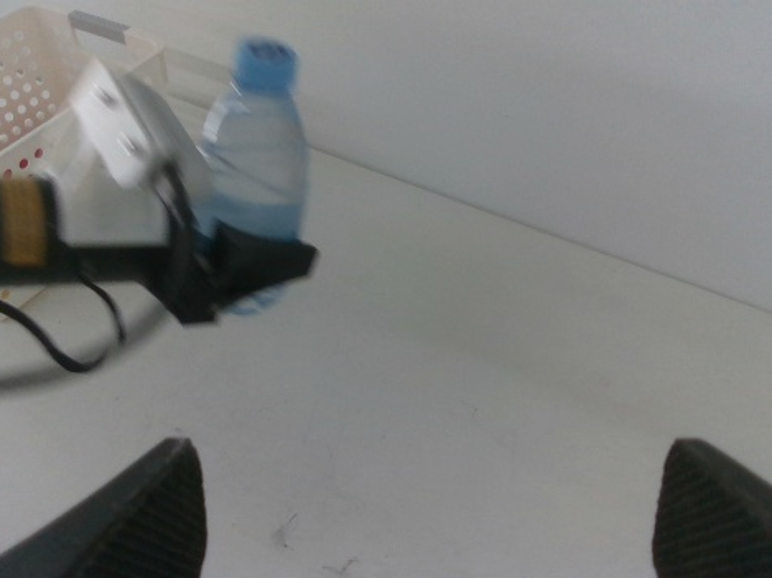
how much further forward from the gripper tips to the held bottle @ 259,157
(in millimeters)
283 mm
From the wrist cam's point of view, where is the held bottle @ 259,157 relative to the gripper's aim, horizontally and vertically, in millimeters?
75 mm left, 5 mm up
